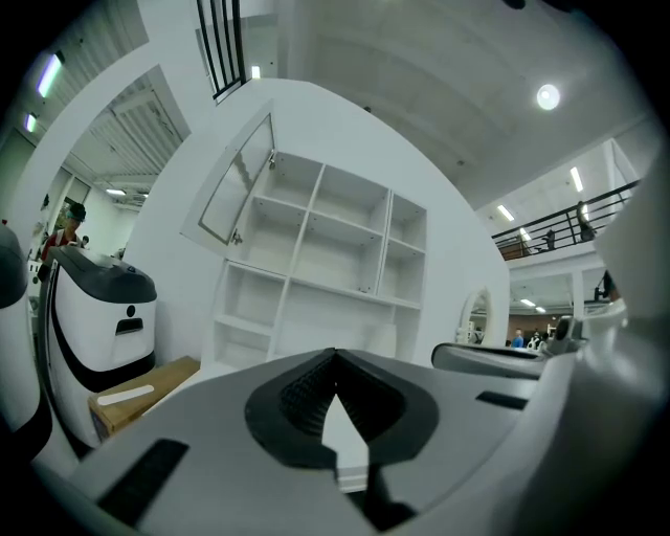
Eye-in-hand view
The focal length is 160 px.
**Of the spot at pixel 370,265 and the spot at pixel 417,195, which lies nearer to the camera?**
Between the spot at pixel 370,265 and the spot at pixel 417,195, the one more in the foreground is the spot at pixel 370,265.

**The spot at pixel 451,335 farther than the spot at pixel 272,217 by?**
The spot at pixel 451,335 sits deeper in the scene than the spot at pixel 272,217, by 9.8 inches.

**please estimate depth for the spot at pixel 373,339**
Measured from the camera, the spot at pixel 373,339 is 33.2 inches away.

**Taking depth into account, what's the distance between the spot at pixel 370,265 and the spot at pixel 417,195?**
The segment joining the spot at pixel 370,265 and the spot at pixel 417,195 has a length of 36.1 inches.

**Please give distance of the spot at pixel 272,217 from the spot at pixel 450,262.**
The segment joining the spot at pixel 272,217 and the spot at pixel 450,262 has a length of 56.3 inches.

